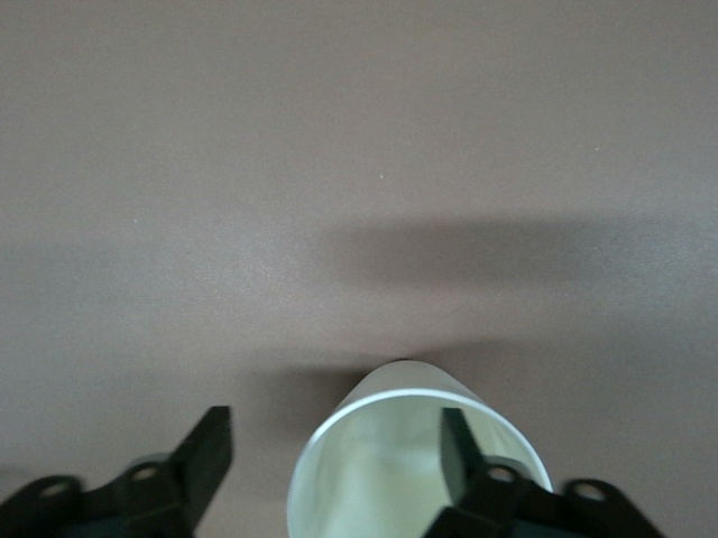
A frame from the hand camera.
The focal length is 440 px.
### What's the distance to the point at (135, 31) from the camera position? Report lengths in millimetres. Return JSON.
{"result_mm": 212}

### Let me know the depth of the point at (145, 497). Report lengths in millimetres. Return JSON.
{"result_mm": 100}

### please estimate depth for the point at (498, 94)
Report lengths in millimetres. Return JSON.
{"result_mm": 201}

### I'd like the distance from the camera to the point at (696, 121). Report lengths in millimetres. Return JSON.
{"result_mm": 195}

### Give the depth of the point at (697, 266) relative to the camera. Report lengths in millimetres. Return JSON.
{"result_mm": 197}

### Find the depth of the point at (641, 263). Report lengths in millimetres. Return JSON.
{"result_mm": 198}

